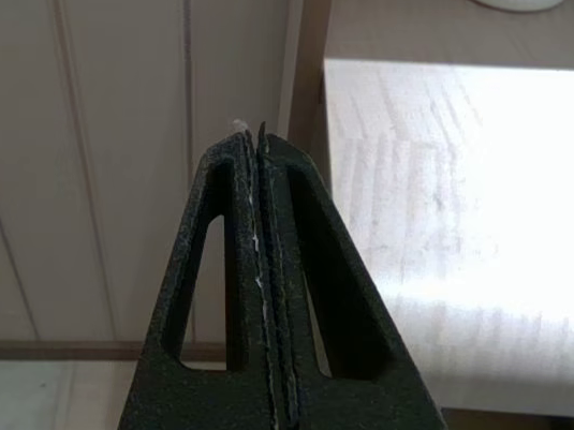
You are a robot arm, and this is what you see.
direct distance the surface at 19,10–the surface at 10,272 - 0.42 m.
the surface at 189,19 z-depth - 0.64 m.
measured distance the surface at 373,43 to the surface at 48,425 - 0.80 m.
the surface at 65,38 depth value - 0.65 m.
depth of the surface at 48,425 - 1.01 m.
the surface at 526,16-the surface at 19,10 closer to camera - The surface at 526,16.
